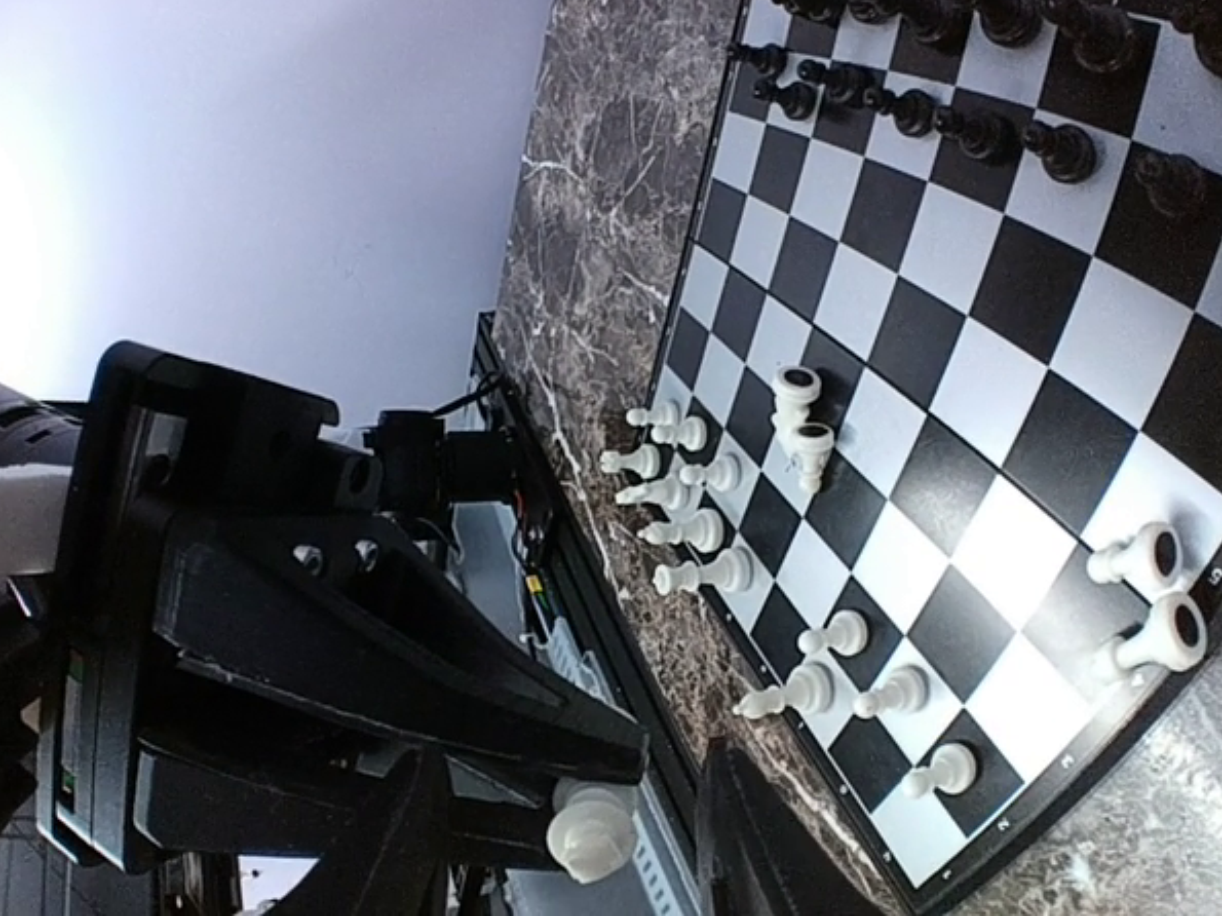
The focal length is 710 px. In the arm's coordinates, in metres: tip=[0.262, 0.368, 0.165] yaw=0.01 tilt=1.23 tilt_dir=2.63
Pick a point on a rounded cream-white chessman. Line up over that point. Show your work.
Rounded cream-white chessman: at (592, 830)
Going straight down, the gripper lands at: (596, 778)
Error right in the image: about 0.007 m
Error up in the image: about -0.005 m
Image right, in the arm's axes = (cos(yaw), sin(yaw)) = (cos(0.01), sin(0.01)) = (1.000, 0.010)
Image up, in the arm's axes = (-sin(yaw), cos(yaw)) = (-0.010, 1.000)
Move = error right * image right + error up * image up = 0.007 * (1.000, 0.010) + (-0.005) * (-0.010, 1.000) = (0.007, -0.005) m
Target = tip + move = (0.262, 0.368) + (0.007, -0.005) = (0.269, 0.363) m
Distance to move = sqrt(0.007^2 + (-0.005)^2) = 0.009 m
Lined up already (within 0.02 m)? 0.009 < 0.02, so yes
